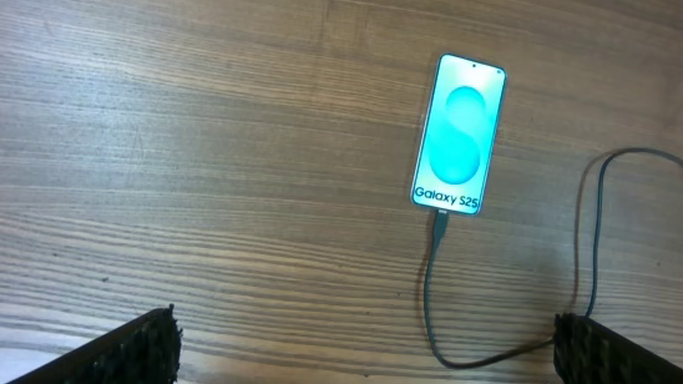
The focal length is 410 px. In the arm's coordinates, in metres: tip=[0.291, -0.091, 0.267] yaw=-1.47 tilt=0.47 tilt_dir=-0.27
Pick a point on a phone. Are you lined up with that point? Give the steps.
Phone: at (461, 125)
Going straight down, the gripper lands at: (317, 220)
Gap right in the picture ~ 0.136 m
Gap up in the picture ~ 0.092 m
Picture right, in the arm's axes = (cos(yaw), sin(yaw)) = (cos(-1.47), sin(-1.47)) = (0.101, -0.995)
Picture up, in the arm's axes = (-sin(yaw), cos(yaw)) = (0.995, 0.101)
Move = gap right * picture right + gap up * picture up = 0.136 * (0.101, -0.995) + 0.092 * (0.995, 0.101) = (0.105, -0.126) m
Target = tip + move = (0.291, -0.091) + (0.105, -0.126) = (0.396, -0.217) m
Length of the move = sqrt(0.105**2 + (-0.126)**2) = 0.164 m
Lined up (within 0.02 m)? 0.164 >= 0.02, so no
